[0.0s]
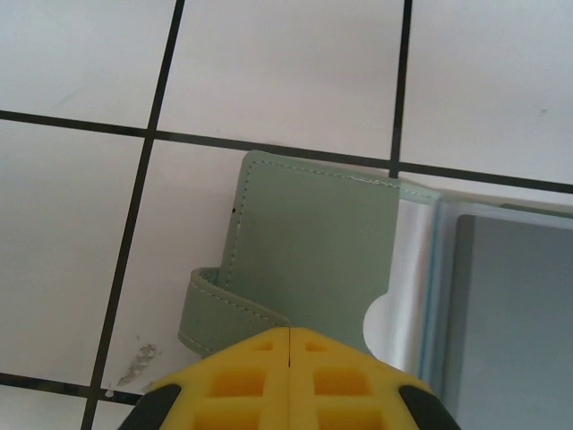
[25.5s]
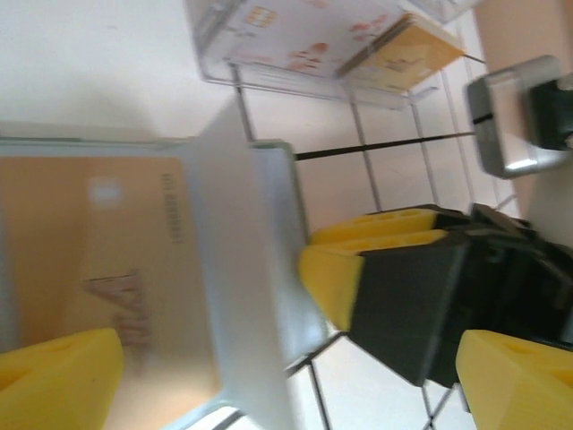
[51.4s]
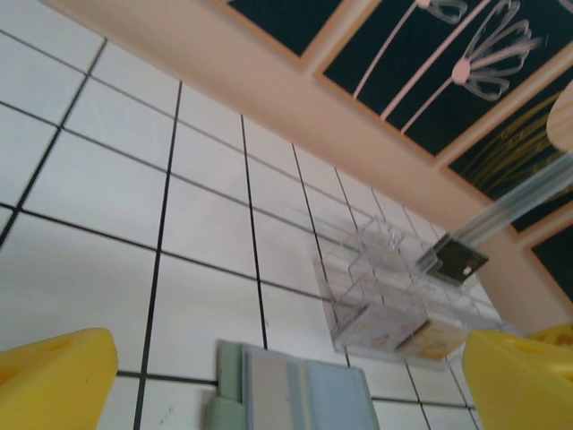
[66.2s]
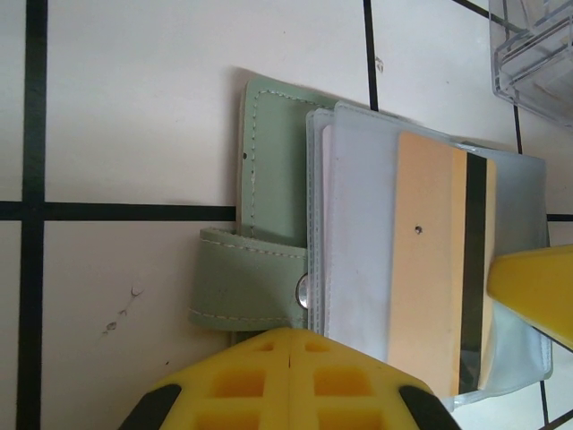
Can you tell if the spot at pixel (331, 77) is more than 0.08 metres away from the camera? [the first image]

Yes.

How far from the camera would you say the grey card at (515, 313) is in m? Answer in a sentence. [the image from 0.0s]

From where the picture was taken, the grey card at (515, 313) is about 0.129 metres away.

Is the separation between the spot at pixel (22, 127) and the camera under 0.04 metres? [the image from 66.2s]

No.

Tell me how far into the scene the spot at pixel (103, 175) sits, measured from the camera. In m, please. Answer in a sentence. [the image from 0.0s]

The z-distance from the camera to the spot at pixel (103, 175) is 0.141 metres.

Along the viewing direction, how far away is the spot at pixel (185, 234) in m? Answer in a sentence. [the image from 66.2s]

Relative to the camera, the spot at pixel (185, 234) sits at a depth of 0.089 metres.

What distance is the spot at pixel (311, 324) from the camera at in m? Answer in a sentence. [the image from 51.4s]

The spot at pixel (311, 324) appears at a camera distance of 0.348 metres.

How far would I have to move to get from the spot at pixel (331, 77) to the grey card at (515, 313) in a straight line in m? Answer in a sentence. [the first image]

The segment joining the spot at pixel (331, 77) and the grey card at (515, 313) has a length of 0.116 metres.

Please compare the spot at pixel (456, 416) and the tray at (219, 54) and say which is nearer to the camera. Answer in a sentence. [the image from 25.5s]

Comparing the spot at pixel (456, 416) with the tray at (219, 54), the nearer to the camera is the tray at (219, 54).

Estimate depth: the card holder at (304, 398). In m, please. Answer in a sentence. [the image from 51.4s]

In camera coordinates, the card holder at (304, 398) has a depth of 0.276 metres.

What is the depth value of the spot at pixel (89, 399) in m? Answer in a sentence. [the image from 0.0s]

The distance between the lens and the spot at pixel (89, 399) is 0.126 metres.

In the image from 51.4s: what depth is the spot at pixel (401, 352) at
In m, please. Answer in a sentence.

By my estimate, the spot at pixel (401, 352) is 0.400 metres from the camera.

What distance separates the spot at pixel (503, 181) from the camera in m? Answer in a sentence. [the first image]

The spot at pixel (503, 181) has a depth from the camera of 0.139 metres.

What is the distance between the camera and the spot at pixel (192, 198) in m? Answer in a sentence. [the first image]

The camera is separated from the spot at pixel (192, 198) by 0.139 metres.

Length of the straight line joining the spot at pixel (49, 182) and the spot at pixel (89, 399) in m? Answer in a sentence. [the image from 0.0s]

The real-world distance between the spot at pixel (49, 182) and the spot at pixel (89, 399) is approximately 0.084 metres.

